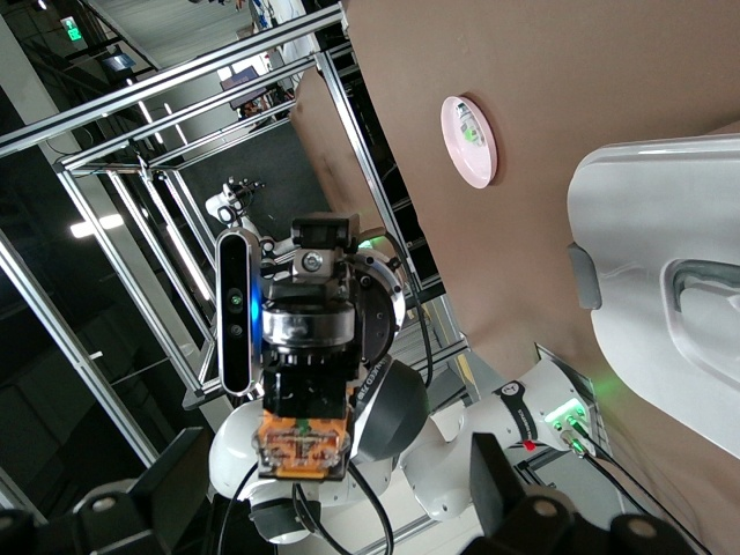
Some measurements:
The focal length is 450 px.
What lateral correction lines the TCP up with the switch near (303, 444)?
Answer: 3cm left
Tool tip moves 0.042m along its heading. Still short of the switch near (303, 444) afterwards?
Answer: yes
